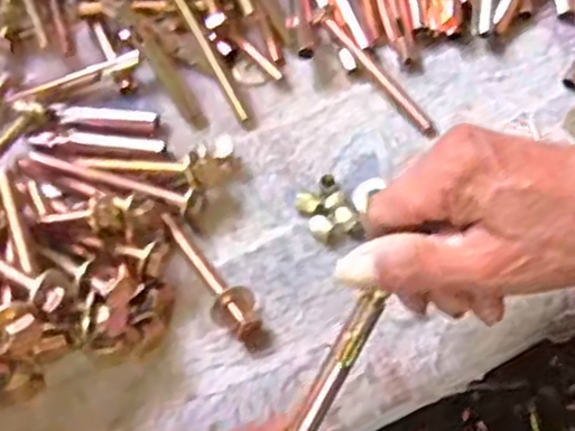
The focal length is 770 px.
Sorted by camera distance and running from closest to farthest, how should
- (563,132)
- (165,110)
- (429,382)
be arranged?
(429,382)
(563,132)
(165,110)

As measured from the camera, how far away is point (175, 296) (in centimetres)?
44.2

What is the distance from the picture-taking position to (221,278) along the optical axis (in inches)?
17.23

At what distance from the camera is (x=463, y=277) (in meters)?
0.294

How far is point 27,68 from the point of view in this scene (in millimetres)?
519

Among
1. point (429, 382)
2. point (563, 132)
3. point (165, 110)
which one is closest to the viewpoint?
point (429, 382)

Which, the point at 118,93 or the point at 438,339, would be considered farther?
the point at 118,93

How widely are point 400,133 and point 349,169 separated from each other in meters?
0.039

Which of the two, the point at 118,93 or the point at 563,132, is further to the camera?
the point at 118,93

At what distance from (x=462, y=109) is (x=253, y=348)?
18.9 centimetres

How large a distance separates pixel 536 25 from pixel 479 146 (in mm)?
229

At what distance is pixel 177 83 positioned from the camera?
1.608ft

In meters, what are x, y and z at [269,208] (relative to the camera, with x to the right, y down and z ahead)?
(-0.009, -0.004, 0.456)

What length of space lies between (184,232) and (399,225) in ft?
0.559

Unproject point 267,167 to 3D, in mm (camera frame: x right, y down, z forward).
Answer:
(-11, -29, 471)

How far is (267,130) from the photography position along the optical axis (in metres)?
0.483

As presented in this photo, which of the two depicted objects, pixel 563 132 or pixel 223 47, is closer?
pixel 563 132

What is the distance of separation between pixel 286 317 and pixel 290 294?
0.013 meters

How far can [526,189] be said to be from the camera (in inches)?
11.35

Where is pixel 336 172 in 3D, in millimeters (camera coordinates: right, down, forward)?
(30, -26, 459)

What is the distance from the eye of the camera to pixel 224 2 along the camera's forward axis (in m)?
0.498

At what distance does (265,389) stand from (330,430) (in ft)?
0.128

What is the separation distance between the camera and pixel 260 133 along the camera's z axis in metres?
0.481
